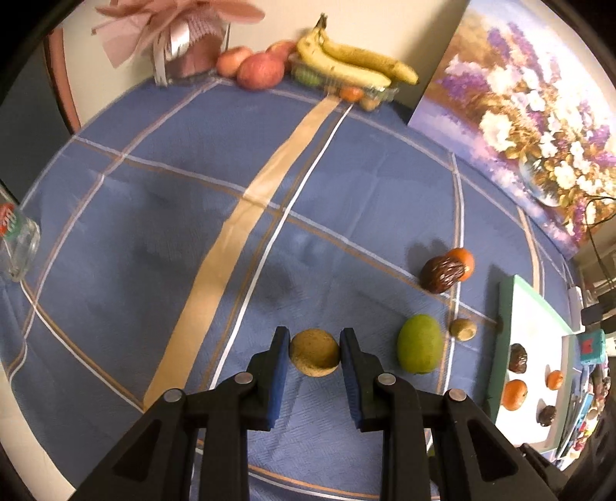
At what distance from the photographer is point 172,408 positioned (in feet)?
0.188

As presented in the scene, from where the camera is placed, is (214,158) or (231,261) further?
(214,158)

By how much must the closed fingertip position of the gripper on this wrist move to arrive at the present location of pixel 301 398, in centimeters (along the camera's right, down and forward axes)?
(-0.7, 6.0, 2.7)

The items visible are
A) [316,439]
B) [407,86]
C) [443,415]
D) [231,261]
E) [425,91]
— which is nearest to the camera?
[443,415]

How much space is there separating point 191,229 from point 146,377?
130mm

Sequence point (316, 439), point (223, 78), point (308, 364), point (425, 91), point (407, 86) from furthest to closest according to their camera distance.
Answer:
point (407, 86) > point (223, 78) > point (425, 91) > point (316, 439) > point (308, 364)

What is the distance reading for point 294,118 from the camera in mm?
270

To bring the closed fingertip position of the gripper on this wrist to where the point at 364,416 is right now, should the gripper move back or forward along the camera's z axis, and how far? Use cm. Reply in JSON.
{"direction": "back", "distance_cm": 6.6}

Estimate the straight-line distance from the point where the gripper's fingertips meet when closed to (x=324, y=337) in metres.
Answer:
0.017

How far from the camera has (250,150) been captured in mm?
232

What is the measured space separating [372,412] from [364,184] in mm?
232

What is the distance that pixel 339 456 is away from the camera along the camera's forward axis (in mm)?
143

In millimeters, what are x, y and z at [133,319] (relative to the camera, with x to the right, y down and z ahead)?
(-144, 39, 148)

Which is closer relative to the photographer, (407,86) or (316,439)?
(316,439)

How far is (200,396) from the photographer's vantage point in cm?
7.0

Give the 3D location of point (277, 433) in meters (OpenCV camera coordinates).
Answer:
(-0.025, 0.119, 0.143)

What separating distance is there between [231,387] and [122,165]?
289 millimetres

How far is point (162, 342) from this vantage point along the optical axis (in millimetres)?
149

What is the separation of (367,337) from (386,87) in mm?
374

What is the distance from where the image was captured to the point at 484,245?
259 mm

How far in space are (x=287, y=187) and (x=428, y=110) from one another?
30.1 centimetres

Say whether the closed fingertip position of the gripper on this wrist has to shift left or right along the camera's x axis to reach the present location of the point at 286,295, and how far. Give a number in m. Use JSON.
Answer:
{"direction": "left", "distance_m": 0.019}

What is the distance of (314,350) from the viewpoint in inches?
4.30

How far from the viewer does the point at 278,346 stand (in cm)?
10.1

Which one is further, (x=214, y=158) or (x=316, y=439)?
(x=214, y=158)

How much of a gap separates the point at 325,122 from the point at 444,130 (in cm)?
21.9

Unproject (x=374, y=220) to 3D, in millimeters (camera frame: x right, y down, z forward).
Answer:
(64, -51, 229)
